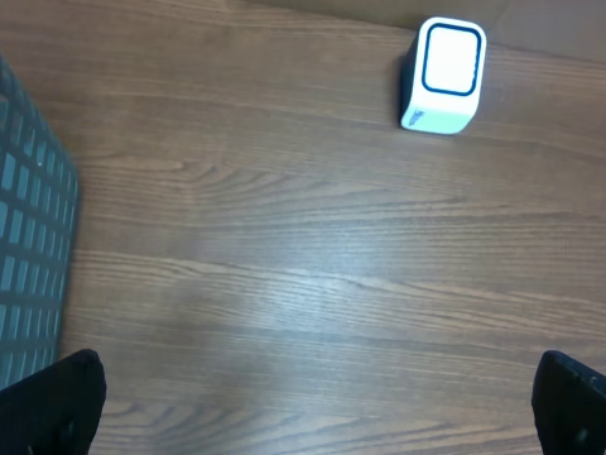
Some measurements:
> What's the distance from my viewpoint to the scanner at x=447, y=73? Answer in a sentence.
The scanner at x=447, y=73 lies at roughly 20.0 inches from the camera.
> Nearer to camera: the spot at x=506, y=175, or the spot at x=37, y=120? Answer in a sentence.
Between the spot at x=506, y=175 and the spot at x=37, y=120, the lens is nearest to the spot at x=37, y=120.
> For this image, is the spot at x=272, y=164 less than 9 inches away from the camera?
Nope.
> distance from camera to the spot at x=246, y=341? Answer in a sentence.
The spot at x=246, y=341 lies at roughly 18.9 inches from the camera.
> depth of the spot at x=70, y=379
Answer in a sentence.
Along the camera's viewing axis, the spot at x=70, y=379 is 3.3 inches out.
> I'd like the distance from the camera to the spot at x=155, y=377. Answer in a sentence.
Looking through the camera, the spot at x=155, y=377 is about 18.2 inches away.
